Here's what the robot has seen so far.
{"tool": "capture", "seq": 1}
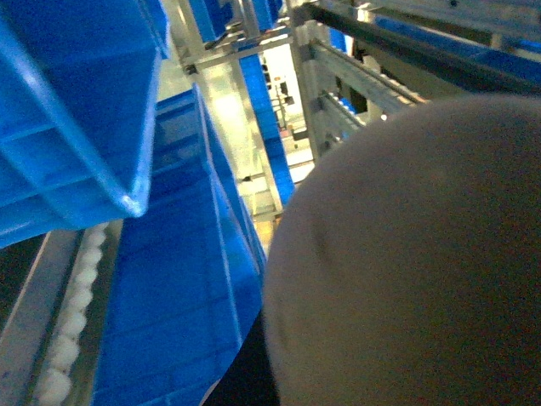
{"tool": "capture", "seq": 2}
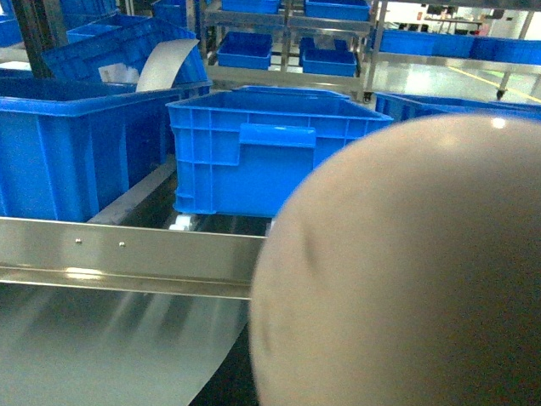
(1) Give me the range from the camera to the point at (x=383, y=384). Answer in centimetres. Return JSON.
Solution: {"value_cm": 6.0}
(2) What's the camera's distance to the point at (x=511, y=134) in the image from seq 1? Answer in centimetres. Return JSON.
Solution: {"value_cm": 6.1}
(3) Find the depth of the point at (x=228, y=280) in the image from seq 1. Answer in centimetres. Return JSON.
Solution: {"value_cm": 44.0}
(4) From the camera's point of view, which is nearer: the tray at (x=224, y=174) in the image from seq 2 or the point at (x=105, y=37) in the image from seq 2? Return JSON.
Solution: {"value": "tray at (x=224, y=174) in the image from seq 2"}
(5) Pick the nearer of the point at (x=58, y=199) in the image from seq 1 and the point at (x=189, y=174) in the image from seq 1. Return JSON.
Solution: {"value": "point at (x=58, y=199) in the image from seq 1"}
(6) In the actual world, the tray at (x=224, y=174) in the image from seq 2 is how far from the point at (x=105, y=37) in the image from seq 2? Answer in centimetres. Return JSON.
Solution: {"value_cm": 65.3}
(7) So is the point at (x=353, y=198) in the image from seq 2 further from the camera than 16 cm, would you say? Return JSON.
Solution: {"value": false}
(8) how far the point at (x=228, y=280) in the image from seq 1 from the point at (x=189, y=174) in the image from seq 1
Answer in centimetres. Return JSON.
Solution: {"value_cm": 28.1}
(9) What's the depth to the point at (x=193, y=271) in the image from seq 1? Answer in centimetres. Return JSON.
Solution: {"value_cm": 46.3}
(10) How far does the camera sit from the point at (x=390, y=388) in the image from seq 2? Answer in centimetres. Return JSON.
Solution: {"value_cm": 6.0}
